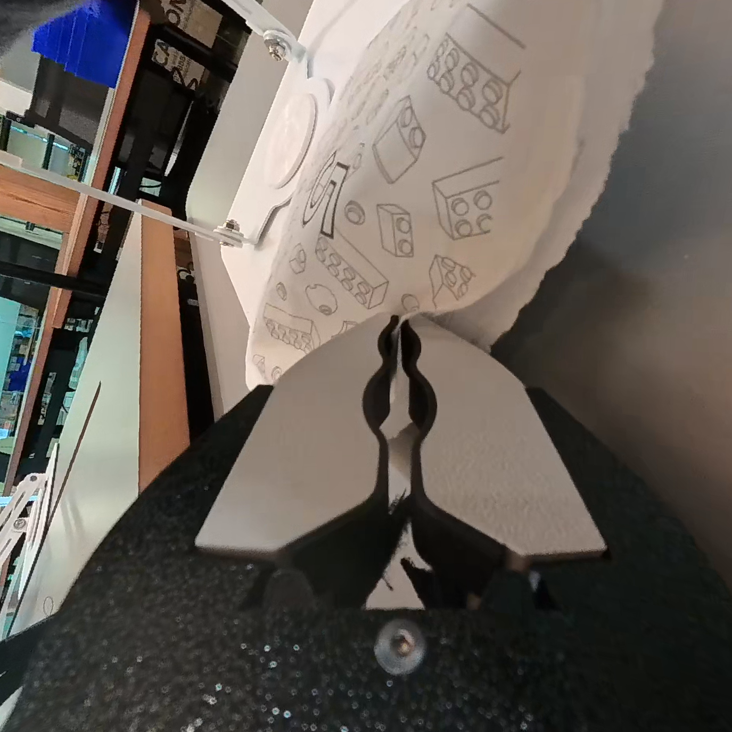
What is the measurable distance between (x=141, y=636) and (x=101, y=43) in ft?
5.820

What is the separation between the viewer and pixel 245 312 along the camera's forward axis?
30.6 cm

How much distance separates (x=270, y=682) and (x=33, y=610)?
0.728 m

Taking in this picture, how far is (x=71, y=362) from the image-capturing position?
6.697 feet

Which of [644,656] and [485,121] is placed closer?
[644,656]

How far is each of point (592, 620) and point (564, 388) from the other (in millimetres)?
73

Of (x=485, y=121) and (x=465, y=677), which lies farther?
(x=485, y=121)

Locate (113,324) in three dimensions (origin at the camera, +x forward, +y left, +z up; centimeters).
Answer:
(50.1, 28.0, 5.0)

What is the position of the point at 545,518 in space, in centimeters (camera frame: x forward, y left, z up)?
(6.8, -2.9, -2.4)

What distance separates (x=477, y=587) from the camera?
0.238 feet

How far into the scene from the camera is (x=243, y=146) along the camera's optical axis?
0.388 m

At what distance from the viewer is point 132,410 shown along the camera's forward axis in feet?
1.074

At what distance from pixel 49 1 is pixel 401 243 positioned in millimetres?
93

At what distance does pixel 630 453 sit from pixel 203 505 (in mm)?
96

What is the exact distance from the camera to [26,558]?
2.529 ft

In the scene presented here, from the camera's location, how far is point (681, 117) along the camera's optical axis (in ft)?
0.335

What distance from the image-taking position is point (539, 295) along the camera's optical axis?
0.421 feet

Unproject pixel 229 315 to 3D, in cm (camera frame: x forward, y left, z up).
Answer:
(34.2, 10.4, 4.1)

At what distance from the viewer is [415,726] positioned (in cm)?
4.5

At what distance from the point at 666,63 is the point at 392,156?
80 mm
